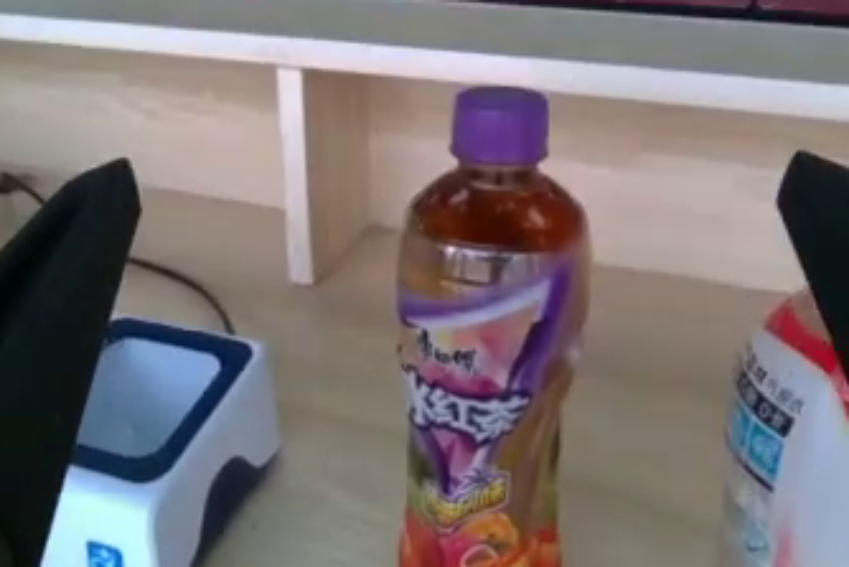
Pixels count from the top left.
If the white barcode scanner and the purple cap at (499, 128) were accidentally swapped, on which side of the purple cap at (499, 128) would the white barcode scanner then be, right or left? Right.
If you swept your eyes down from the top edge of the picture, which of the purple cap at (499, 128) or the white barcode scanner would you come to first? The purple cap.
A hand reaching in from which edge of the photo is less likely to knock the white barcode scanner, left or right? Right.
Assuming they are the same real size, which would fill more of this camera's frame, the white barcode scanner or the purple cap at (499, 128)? The purple cap.
